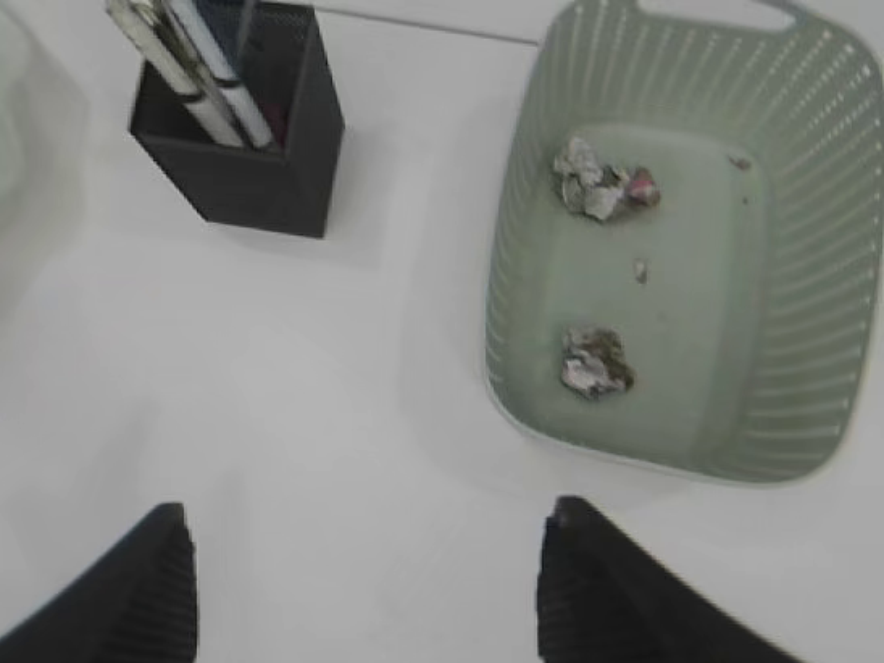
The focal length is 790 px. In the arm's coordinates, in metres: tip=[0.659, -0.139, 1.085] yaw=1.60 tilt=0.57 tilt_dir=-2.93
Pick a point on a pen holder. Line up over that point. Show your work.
Pen holder: at (241, 186)
Spot straight below the gripper: (419, 477)
Offset right in the image ~ -0.083 m
Offset up in the image ~ 0.143 m
Image right, in the arm's axes = (cos(yaw), sin(yaw)) = (cos(1.60), sin(1.60)) = (-0.029, 1.000)
Image up, in the arm's axes = (-sin(yaw), cos(yaw)) = (-1.000, -0.029)
Move = offset right * image right + offset up * image up = -0.083 * (-0.029, 1.000) + 0.143 * (-1.000, -0.029) = (-0.141, -0.087) m
New position = tip + move = (0.659, -0.139) + (-0.141, -0.087) = (0.518, -0.226) m
Distance to move = sqrt((-0.141)**2 + (-0.087)**2) = 0.166 m
Lined up already (within 0.02 m)? 0.166 >= 0.02, so no
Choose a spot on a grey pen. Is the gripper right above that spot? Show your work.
Grey pen: at (176, 73)
Spot straight below the gripper: (419, 477)
Offset right in the image ~ -0.099 m
Offset up in the image ~ 0.177 m
Image right, in the arm's axes = (cos(yaw), sin(yaw)) = (cos(1.60), sin(1.60)) = (-0.029, 1.000)
Image up, in the arm's axes = (-sin(yaw), cos(yaw)) = (-1.000, -0.029)
Move = offset right * image right + offset up * image up = -0.099 * (-0.029, 1.000) + 0.177 * (-1.000, -0.029) = (-0.174, -0.104) m
New position = tip + move = (0.659, -0.139) + (-0.174, -0.104) = (0.485, -0.243) m
Distance to move = sqrt((-0.174)**2 + (-0.104)**2) = 0.203 m
Lined up (within 0.02 m)? 0.203 >= 0.02, so no
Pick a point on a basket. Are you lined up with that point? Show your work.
Basket: at (752, 125)
Spot straight below the gripper: (419, 477)
Offset right in the image ~ 0.178 m
Offset up in the image ~ 0.182 m
Image right, in the arm's axes = (cos(yaw), sin(yaw)) = (cos(1.60), sin(1.60)) = (-0.029, 1.000)
Image up, in the arm's axes = (-sin(yaw), cos(yaw)) = (-1.000, -0.029)
Move = offset right * image right + offset up * image up = 0.178 * (-0.029, 1.000) + 0.182 * (-1.000, -0.029) = (-0.187, 0.173) m
New position = tip + move = (0.659, -0.139) + (-0.187, 0.173) = (0.472, 0.034) m
Distance to move = sqrt((-0.187)**2 + 0.173**2) = 0.255 m
Lined up (within 0.02 m)? 0.255 >= 0.02, so no
